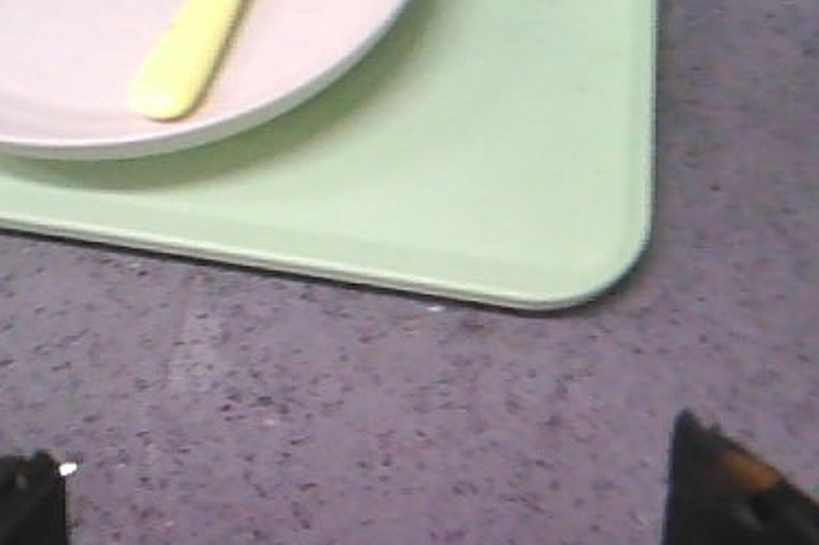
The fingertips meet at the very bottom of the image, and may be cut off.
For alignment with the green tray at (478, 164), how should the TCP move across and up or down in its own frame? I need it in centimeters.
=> You'd move 4.0 cm right and 2.8 cm down.
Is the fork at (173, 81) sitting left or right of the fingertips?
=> Pretty sure it's left.
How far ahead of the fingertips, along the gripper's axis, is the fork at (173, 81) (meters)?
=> Approximately 0.253 m.
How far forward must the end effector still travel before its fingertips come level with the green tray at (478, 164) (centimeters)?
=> It's 22.8 cm.
